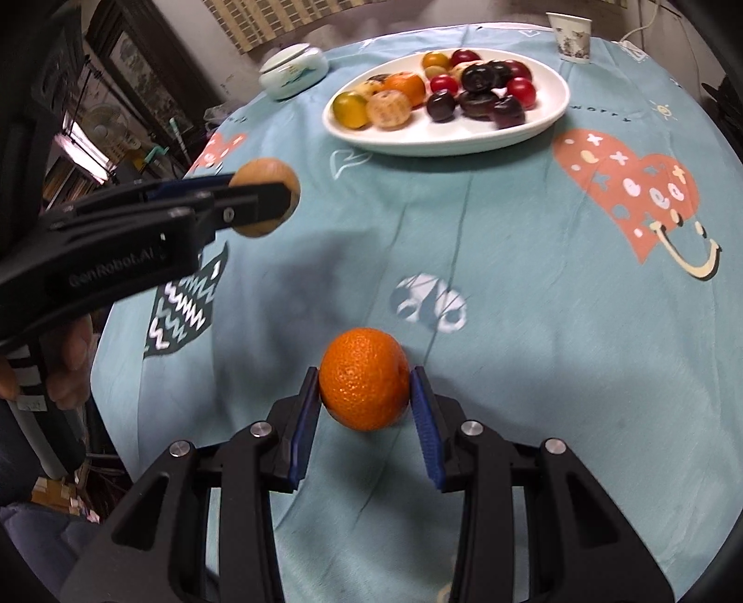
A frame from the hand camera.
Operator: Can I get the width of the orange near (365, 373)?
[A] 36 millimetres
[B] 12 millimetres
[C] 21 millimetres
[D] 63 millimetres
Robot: A
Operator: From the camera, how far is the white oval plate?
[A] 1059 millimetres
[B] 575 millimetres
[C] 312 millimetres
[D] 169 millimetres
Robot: D
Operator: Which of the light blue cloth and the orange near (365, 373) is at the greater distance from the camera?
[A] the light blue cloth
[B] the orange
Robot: A
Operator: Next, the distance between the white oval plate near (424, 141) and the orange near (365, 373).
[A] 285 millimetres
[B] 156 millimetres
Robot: B
